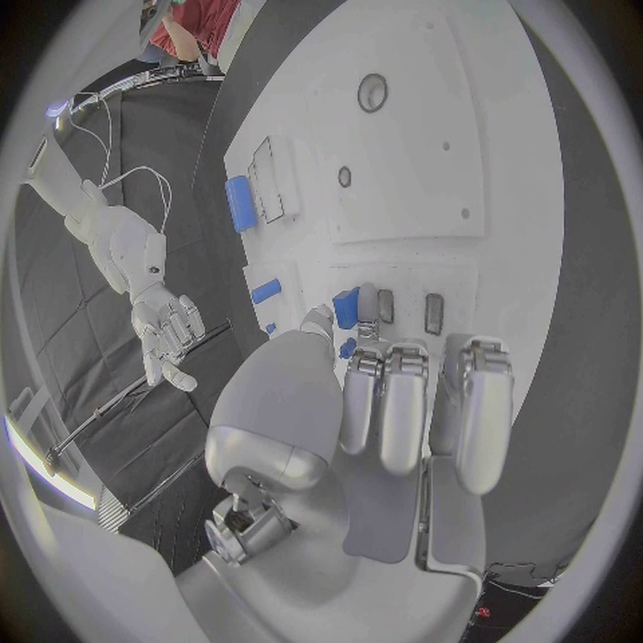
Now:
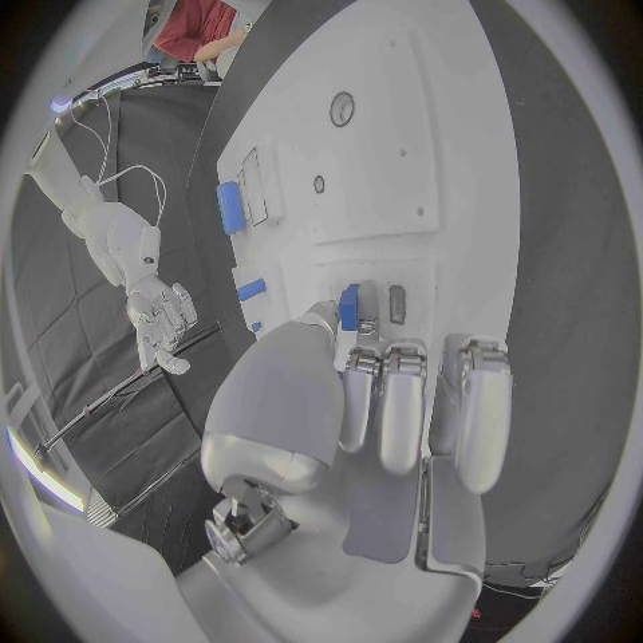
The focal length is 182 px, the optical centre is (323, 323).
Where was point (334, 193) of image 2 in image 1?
[362, 188]
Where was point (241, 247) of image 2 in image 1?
[253, 245]
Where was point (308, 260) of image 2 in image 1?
[330, 261]
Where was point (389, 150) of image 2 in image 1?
[429, 142]
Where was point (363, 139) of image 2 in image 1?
[399, 128]
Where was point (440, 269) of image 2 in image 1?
[481, 278]
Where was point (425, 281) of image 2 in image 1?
[466, 291]
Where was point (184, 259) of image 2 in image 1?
[192, 257]
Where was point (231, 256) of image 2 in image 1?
[241, 254]
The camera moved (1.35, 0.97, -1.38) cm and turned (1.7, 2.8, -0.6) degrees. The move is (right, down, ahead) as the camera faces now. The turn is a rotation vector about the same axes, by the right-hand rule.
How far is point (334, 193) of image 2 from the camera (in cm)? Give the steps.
Match in image 1: (362, 188)
Lens distortion: too large to triangulate
Depth by eye ~ 12.4 cm
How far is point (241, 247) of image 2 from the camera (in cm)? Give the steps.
Match in image 1: (253, 245)
Lens distortion: too large to triangulate
Depth by eye ~ 28.1 cm
